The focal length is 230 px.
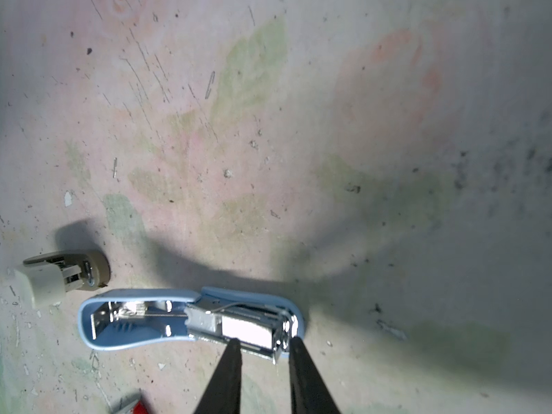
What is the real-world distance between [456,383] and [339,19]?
0.459ft

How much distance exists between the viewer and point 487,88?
8.2 centimetres

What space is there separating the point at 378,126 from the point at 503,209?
48 mm

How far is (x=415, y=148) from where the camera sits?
0.296 ft

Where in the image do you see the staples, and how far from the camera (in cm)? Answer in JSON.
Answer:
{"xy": [248, 332], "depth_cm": 10.2}

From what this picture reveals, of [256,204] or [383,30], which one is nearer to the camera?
[383,30]

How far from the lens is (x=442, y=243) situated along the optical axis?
0.09 m

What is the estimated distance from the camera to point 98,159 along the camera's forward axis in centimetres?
15.3

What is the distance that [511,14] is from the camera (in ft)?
0.26

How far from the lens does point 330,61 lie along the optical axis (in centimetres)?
9.7

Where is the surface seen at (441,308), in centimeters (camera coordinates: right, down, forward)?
(6.3, 3.7, 9.2)

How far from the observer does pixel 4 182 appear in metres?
0.20

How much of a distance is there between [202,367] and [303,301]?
0.08 meters

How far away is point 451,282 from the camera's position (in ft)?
0.30

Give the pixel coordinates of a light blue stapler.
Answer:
(140, 329)

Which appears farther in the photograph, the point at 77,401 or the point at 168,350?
the point at 77,401

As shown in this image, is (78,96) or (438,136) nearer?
(438,136)

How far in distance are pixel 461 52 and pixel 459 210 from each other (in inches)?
1.94

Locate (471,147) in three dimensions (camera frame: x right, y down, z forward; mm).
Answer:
(66, -19, 85)
